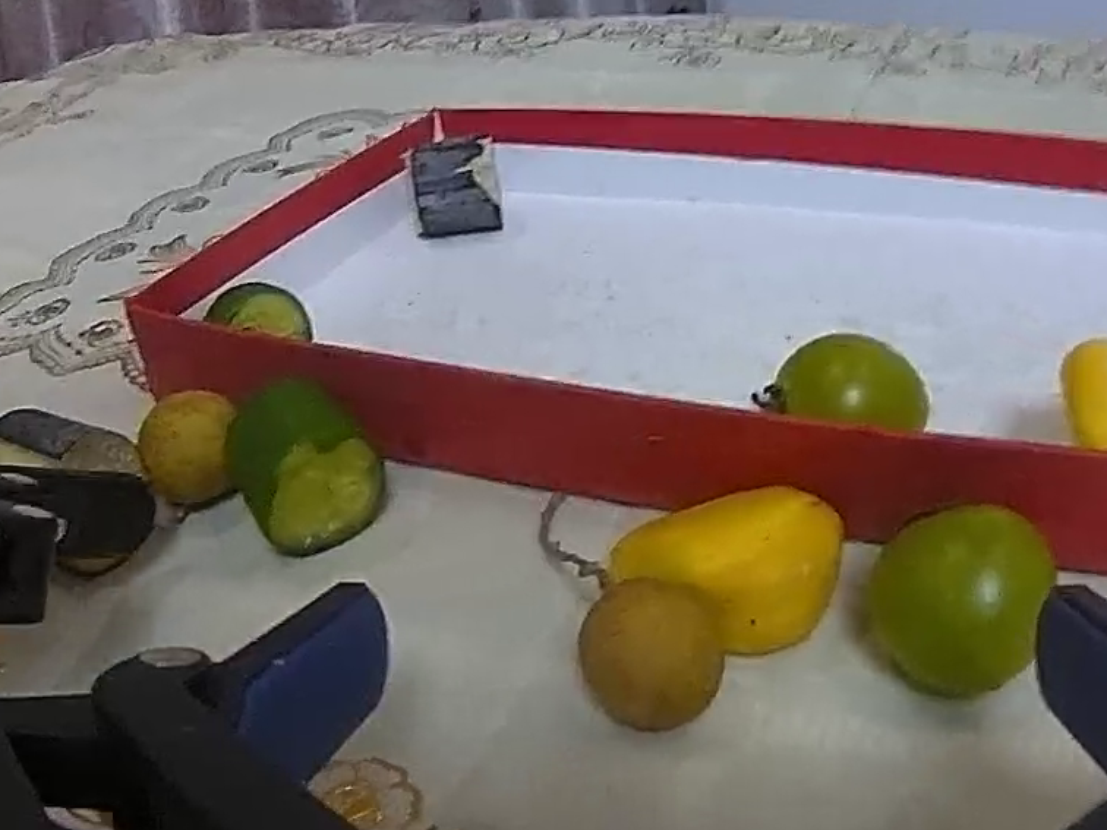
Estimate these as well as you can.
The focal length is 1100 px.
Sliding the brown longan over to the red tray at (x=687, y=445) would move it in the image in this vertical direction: up.
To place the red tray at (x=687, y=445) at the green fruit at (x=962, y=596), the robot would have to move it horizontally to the right in the image.
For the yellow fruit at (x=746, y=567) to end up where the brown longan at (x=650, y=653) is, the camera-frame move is 2 centimeters to the left, 1 centimeter down and 2 centimeters back.
